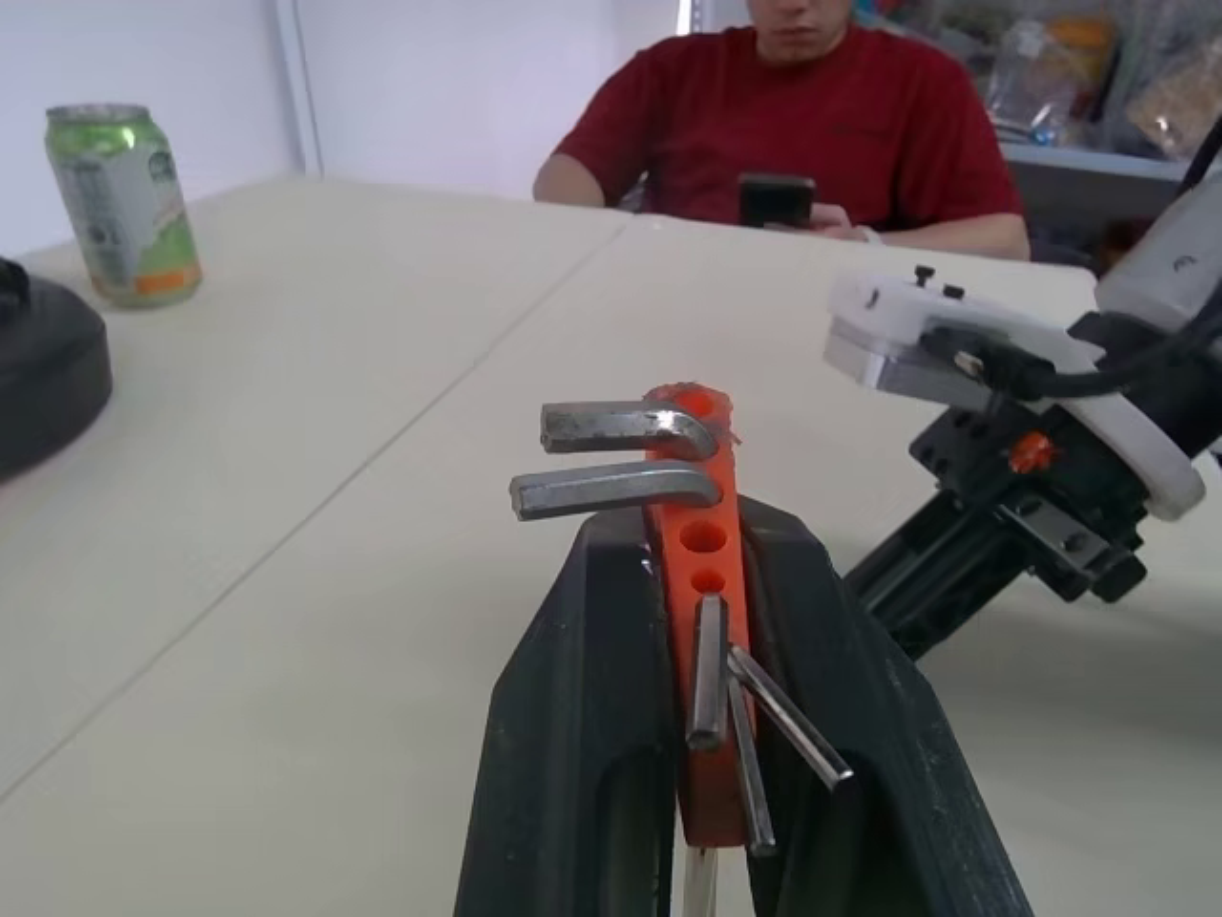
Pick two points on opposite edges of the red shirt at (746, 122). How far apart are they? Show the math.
Physical size ≈ 50.7 cm
Opposite edges: (583, 115), (993, 134)
Size in the image = √((993 − 583)² + (134 − 115)²) = 410 px
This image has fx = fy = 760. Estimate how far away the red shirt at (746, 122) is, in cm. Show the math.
Depth = focal length × physical size ÷ size in the image = 760 × 50.7 ÷ 410 = 94.0 cm
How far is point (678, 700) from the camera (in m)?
0.069
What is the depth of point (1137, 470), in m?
0.181
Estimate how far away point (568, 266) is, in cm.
55.9
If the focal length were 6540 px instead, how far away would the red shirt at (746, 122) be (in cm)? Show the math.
Depth = focal length × physical size ÷ size in the image = 6540 × 50.7 ÷ 410 = 808.7 cm
